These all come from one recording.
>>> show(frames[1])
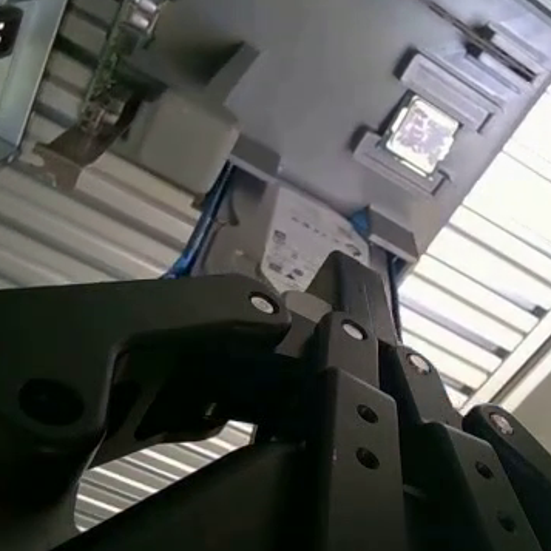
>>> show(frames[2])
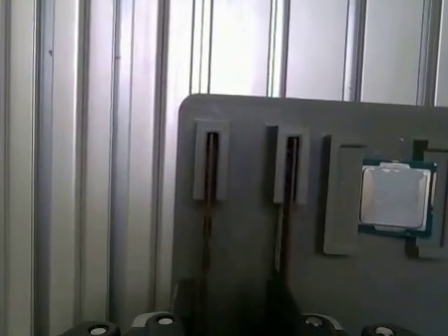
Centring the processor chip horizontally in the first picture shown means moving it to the left.
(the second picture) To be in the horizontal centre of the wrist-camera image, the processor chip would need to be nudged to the left.
